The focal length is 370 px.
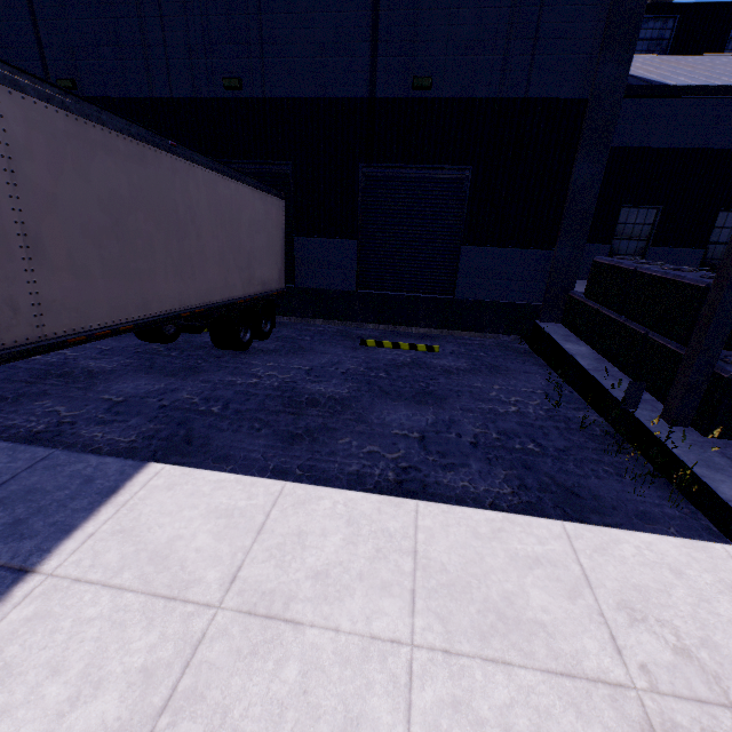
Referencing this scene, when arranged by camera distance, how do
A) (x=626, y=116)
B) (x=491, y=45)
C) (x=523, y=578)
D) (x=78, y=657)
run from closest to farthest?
(x=78, y=657) < (x=523, y=578) < (x=491, y=45) < (x=626, y=116)

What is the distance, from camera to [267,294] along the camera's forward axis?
9961 millimetres

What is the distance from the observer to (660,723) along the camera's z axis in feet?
6.29

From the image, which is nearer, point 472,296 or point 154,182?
point 154,182

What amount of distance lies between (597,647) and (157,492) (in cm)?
353

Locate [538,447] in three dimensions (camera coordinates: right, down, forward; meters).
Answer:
(2.53, 1.20, 5.39)

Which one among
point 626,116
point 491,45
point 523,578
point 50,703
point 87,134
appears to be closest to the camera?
point 50,703

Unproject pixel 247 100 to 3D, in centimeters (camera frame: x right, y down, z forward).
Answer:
(-320, -720, 991)

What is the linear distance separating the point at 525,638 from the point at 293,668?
1.42 metres

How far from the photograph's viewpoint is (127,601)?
239 centimetres

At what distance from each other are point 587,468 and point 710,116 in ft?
53.1

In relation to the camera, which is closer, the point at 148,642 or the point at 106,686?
the point at 106,686

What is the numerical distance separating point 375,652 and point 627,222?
18.1 m

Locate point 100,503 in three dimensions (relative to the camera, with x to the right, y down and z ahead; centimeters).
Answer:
(-230, 119, 316)

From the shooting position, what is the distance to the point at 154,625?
2.26 meters

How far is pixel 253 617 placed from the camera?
7.65 ft

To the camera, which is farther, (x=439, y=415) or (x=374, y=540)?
(x=439, y=415)

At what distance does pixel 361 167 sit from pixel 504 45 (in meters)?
4.26

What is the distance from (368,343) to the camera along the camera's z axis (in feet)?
33.7

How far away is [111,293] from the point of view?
16.3 ft

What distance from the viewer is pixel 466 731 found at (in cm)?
185

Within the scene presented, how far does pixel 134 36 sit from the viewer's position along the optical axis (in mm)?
9773

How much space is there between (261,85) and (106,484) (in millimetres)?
10667
